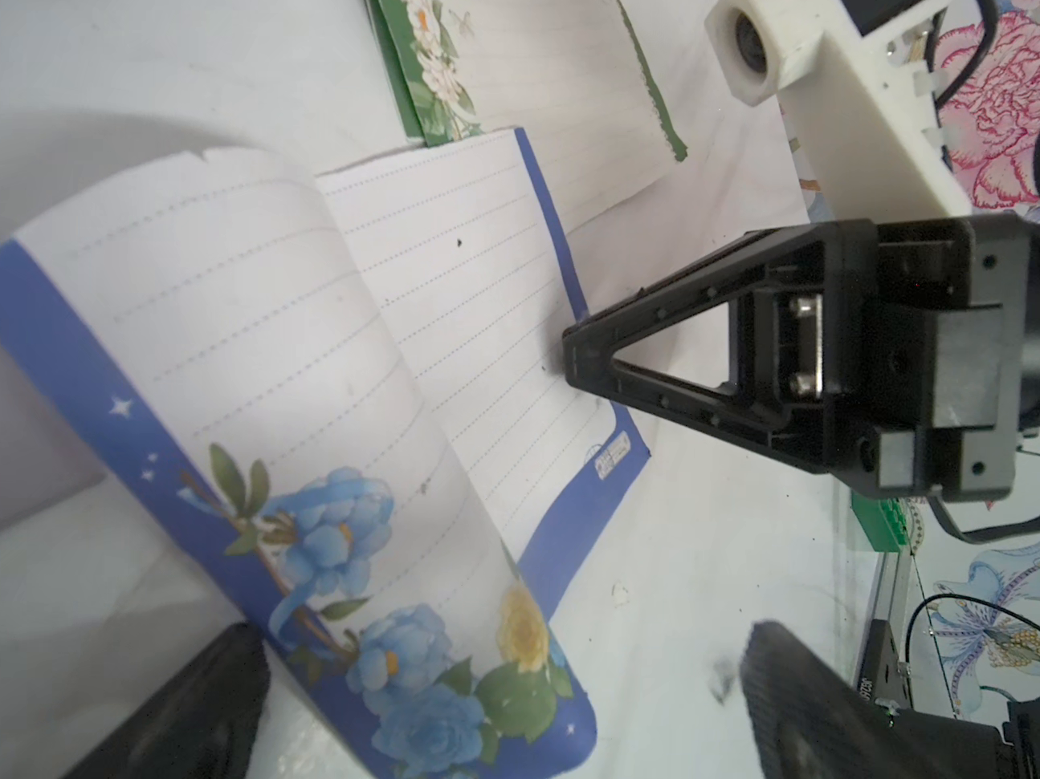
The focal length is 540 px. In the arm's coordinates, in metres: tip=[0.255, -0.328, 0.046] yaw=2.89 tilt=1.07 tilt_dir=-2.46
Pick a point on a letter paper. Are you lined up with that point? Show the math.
Letter paper: at (279, 348)
Spot straight below the gripper: (456, 646)
Gap right in the picture ≈ -0.041 m
Gap up in the picture ≈ 0.047 m
Picture right, in the arm's axes = (cos(yaw), sin(yaw)) = (cos(2.89), sin(2.89)) = (-0.969, 0.249)
Picture up, in the arm's axes = (-sin(yaw), cos(yaw)) = (-0.249, -0.969)
Move = gap right × picture right + gap up × picture up = -0.041 × (-0.969, 0.249) + 0.047 × (-0.249, -0.969) = (0.028, -0.056) m
Goal = tip + move = (0.255, -0.328) + (0.028, -0.056) = (0.283, -0.384) m
Length of the move = √(0.028² + (-0.056)²) = 0.063 m
Lined up (within 0.02 m)? 0.063 ≥ 0.02, so no
